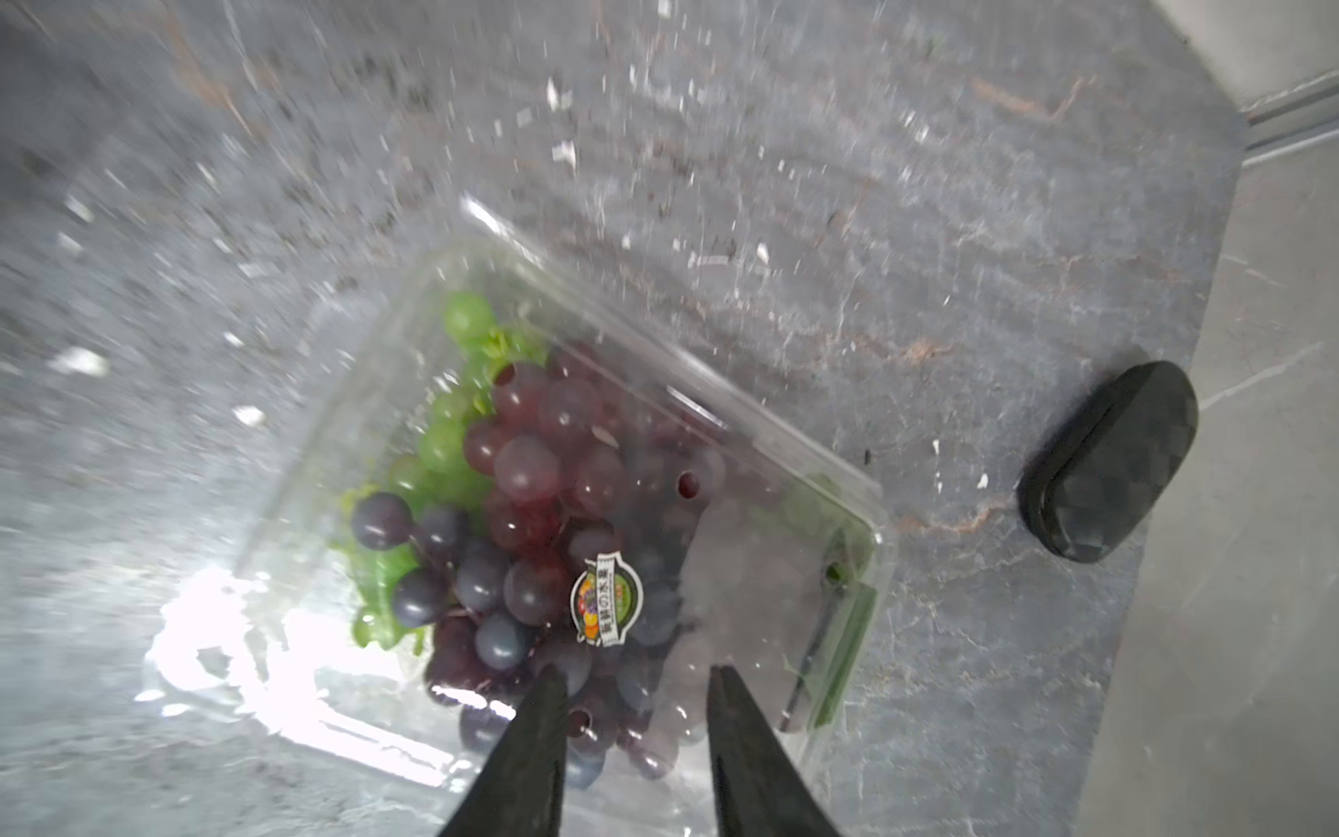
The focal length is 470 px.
[request] Before I do anything, I need to know how wide the sticker is. I need it in m.
[reply] around 0.022 m
[request] Is the black oval case farther from the camera than the sticker, or is it the other way around?
[reply] the black oval case
